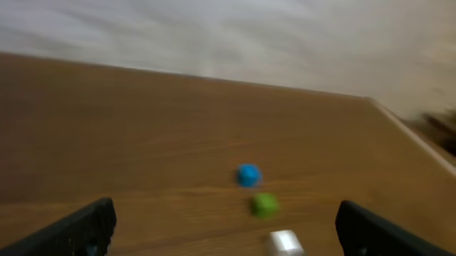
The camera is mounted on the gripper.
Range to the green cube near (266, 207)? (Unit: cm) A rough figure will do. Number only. 34
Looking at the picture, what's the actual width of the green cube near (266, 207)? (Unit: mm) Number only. 37
